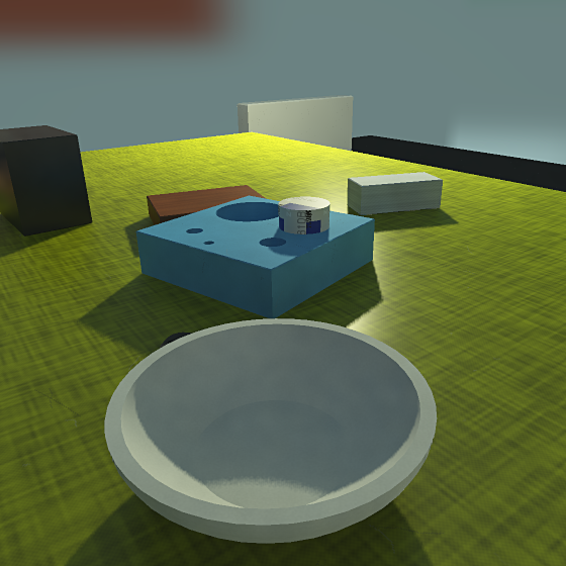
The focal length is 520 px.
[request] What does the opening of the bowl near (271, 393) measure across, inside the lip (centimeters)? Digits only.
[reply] 9.6
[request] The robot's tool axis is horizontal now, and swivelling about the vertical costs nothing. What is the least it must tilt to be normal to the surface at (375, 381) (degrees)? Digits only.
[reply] 39
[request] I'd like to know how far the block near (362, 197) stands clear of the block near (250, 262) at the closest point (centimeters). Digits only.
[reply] 8.6
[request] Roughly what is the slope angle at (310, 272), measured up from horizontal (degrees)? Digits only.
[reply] 90
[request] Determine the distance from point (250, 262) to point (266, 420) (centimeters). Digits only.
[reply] 10.5
